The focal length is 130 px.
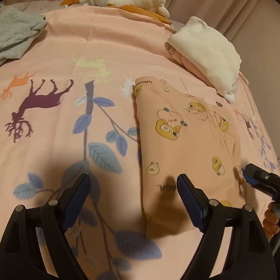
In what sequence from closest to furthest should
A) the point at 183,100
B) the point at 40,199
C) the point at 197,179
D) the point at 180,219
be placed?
the point at 40,199
the point at 180,219
the point at 197,179
the point at 183,100

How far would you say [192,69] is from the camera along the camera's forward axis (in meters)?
0.35

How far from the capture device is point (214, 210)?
0.06m

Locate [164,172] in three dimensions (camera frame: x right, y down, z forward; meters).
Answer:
(0.026, 0.034, 0.135)

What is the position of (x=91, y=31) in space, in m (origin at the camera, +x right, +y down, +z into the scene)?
(-0.132, -0.302, 0.256)

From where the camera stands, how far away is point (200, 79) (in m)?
0.37

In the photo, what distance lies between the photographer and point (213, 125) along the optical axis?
0.20m

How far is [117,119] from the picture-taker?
175mm

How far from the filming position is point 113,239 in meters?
0.10

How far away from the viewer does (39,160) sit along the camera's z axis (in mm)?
109

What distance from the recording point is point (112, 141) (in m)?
0.15

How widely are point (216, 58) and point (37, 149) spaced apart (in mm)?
488

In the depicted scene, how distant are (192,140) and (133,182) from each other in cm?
9.2

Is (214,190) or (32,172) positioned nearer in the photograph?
(32,172)

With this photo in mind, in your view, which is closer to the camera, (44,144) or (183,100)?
(44,144)

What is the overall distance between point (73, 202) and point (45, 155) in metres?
0.08

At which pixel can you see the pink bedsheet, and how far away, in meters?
[70,64], 0.200 meters

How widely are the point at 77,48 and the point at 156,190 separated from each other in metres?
0.34
